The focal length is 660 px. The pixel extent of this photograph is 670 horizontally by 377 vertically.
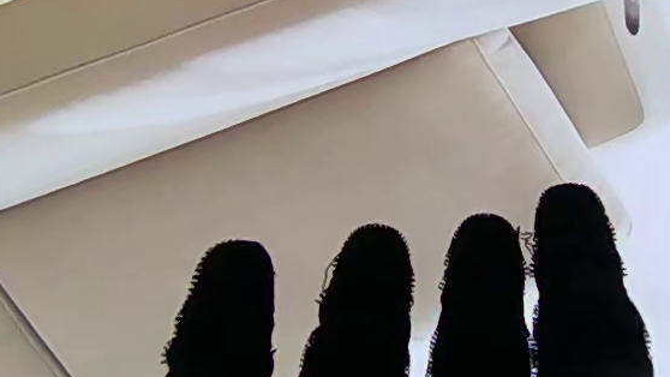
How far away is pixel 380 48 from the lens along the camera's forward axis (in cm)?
51.8

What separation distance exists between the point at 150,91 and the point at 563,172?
0.326 meters

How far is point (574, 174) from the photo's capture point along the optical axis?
1.739ft

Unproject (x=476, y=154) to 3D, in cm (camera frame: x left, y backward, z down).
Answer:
(-11.7, -52.9, -2.8)

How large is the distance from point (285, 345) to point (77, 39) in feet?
0.875

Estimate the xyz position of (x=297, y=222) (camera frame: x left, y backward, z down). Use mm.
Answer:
(25, -523, 25)

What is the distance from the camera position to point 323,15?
51.3 cm

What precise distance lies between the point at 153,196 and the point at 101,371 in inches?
4.94

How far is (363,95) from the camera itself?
526mm

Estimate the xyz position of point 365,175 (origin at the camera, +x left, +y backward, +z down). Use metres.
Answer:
(-0.027, -0.526, -0.011)

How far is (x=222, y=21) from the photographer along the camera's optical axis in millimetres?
507

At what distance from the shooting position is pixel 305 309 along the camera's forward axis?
1.711 ft

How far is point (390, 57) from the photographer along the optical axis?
521 mm

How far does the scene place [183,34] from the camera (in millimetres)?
505

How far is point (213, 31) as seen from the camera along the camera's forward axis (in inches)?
19.91
